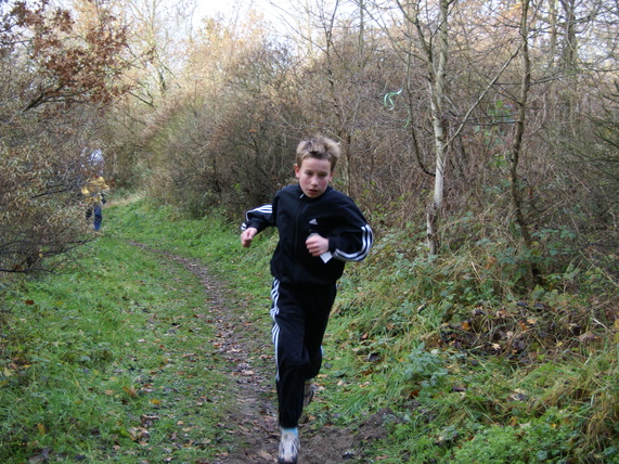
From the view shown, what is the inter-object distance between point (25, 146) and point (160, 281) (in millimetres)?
4981

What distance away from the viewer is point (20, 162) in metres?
6.93

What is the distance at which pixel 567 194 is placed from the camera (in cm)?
669

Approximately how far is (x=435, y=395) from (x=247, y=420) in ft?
5.37

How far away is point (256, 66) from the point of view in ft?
54.3

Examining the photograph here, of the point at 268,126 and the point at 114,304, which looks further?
the point at 268,126

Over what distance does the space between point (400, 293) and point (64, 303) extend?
435cm

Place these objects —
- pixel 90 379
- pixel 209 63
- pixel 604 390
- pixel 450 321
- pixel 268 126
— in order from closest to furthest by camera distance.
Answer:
pixel 604 390
pixel 90 379
pixel 450 321
pixel 268 126
pixel 209 63

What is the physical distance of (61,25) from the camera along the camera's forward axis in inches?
466

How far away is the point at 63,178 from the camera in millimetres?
8738

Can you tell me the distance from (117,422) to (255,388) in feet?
5.46

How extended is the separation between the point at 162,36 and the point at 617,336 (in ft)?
101

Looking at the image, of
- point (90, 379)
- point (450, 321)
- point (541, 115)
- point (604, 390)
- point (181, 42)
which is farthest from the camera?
point (181, 42)

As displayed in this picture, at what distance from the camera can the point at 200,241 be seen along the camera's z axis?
1756cm

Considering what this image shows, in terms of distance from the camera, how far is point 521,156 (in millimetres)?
7448

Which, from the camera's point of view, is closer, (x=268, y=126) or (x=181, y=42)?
(x=268, y=126)

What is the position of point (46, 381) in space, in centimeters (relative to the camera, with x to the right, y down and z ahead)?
(-226, 128, 514)

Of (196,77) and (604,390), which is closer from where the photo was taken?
(604,390)

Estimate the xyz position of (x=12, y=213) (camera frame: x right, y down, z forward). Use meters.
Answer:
(-2.87, -0.18, 5.78)

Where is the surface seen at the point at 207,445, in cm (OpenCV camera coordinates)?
(-79, 165, 461)

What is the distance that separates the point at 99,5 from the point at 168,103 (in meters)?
6.32

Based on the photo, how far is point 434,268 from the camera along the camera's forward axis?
7.43 metres

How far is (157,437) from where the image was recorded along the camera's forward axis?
15.3 feet
